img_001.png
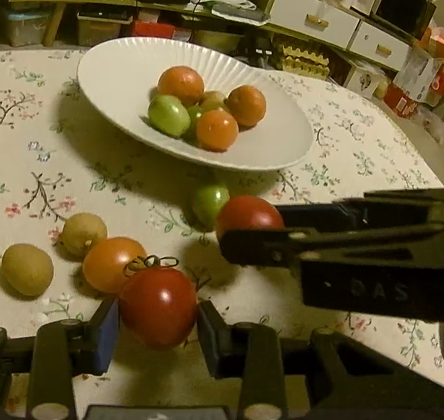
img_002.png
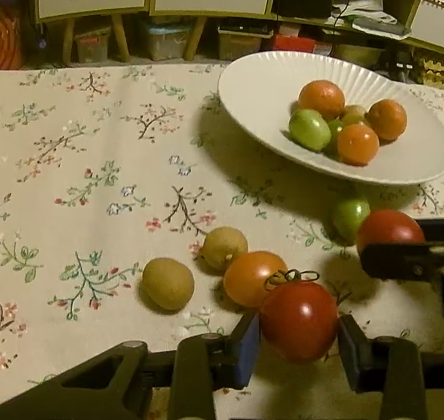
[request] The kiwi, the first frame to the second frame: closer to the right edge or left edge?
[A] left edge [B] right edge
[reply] [B] right edge
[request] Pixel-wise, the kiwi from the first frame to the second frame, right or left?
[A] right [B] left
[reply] [A] right
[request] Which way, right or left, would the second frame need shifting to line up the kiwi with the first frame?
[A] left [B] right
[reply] [A] left
